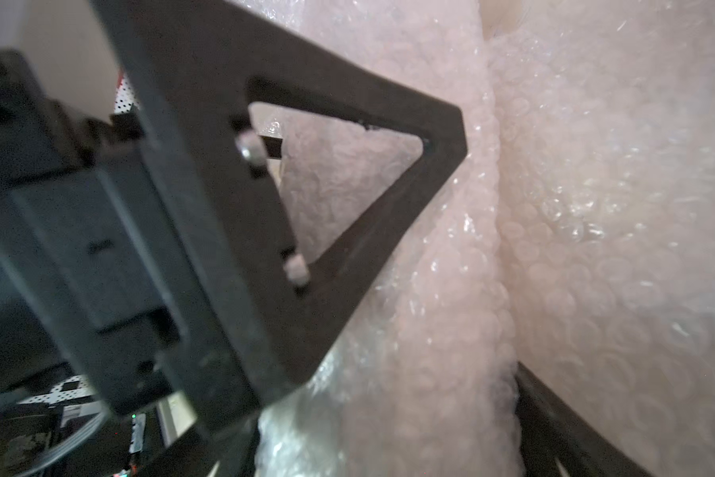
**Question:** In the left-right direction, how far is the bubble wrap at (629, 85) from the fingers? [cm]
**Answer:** I'd say 9.9 cm right.

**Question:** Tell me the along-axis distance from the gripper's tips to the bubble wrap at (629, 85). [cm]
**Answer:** Still 6.0 cm.

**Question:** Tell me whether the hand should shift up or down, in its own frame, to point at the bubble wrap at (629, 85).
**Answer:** You'd move up.

